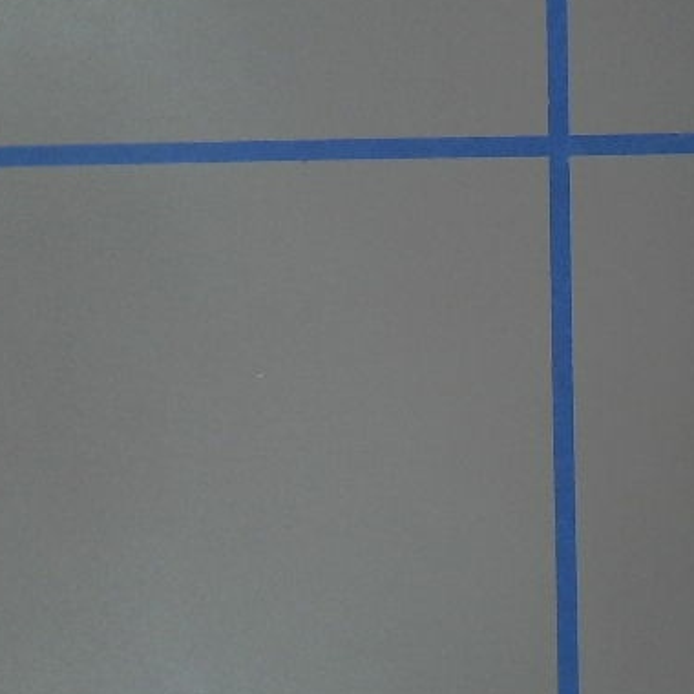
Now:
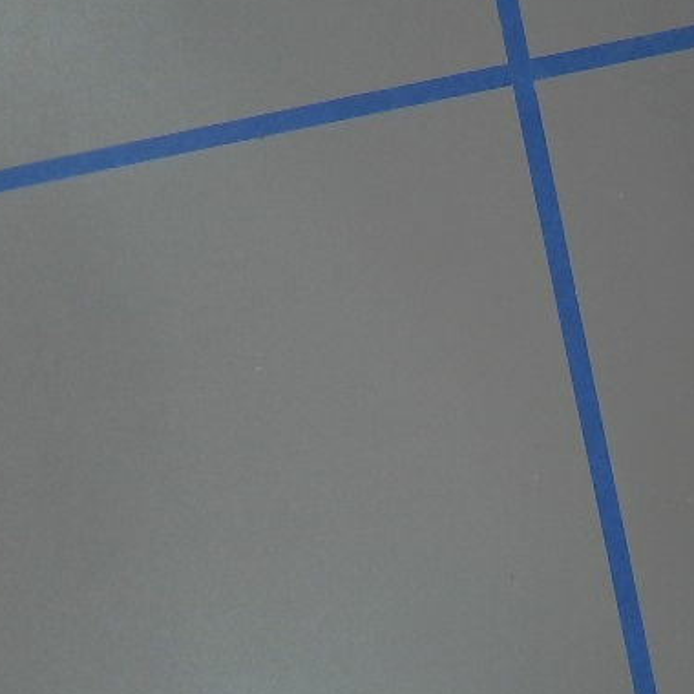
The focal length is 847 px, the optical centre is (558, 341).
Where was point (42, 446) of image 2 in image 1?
[42, 412]
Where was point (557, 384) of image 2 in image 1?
[539, 442]
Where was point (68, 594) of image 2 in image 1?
[39, 557]
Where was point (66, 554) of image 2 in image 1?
[44, 518]
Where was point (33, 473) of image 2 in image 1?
[28, 436]
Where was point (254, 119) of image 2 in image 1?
[301, 143]
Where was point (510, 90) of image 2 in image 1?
[545, 160]
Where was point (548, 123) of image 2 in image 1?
[575, 196]
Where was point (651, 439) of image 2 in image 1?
[618, 510]
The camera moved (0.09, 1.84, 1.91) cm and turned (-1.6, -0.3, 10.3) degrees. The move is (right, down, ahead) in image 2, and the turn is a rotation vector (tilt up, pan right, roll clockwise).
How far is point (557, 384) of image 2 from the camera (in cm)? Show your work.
Match in image 1: (539, 442)
Lens distortion: small
With the camera's turn undone = (539, 442) rotated by (1.6, 0.3, -10.3) degrees = (560, 420)
Shift in y = 420 - 384 = 36 px
Pixels from centre = 420 - 341 = 79 px
Depth = (focal length * move down - pixels from centre * move ahead) / shift = (847 * 1.84 - 79 * 1.91) / 36 = (1558.48 - 150.89) / 36 = 1407.59 / 36 = 39.1 cm
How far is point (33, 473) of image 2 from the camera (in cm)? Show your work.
Match in image 1: (28, 436)
Lens distortion: small
With the camera's turn undone = (28, 436) rotated by (1.6, 0.3, -10.3) degrees = (60, 504)
Shift in y = 504 - 473 = 31 px
Pixels from centre = 504 - 341 = 163 px
Depth = (focal length * move down - pixels from centre * move ahead) / shift = (847 * 1.84 - 163 * 1.91) / 31 = (1558.48 - 311.33) / 31 = 1247.15 / 31 = 40.2 cm
